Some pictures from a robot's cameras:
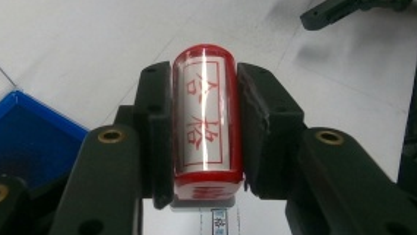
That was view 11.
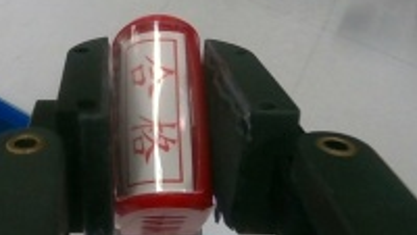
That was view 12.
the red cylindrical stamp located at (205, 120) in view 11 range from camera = 10.1 cm
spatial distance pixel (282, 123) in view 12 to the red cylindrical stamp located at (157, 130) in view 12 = 2.8 cm
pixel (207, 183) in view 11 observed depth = 9.8 cm
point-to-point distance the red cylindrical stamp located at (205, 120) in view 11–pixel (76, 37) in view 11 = 21.3 cm
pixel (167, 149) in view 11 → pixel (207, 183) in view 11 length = 1.9 cm
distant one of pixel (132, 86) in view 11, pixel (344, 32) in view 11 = Pixel (344, 32) in view 11
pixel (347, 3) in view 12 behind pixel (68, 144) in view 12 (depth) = 22.9 cm
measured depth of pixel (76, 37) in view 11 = 26.8 cm
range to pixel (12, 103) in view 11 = 20.6 cm
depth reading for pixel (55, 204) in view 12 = 6.3 cm
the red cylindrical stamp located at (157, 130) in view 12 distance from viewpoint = 10.1 cm
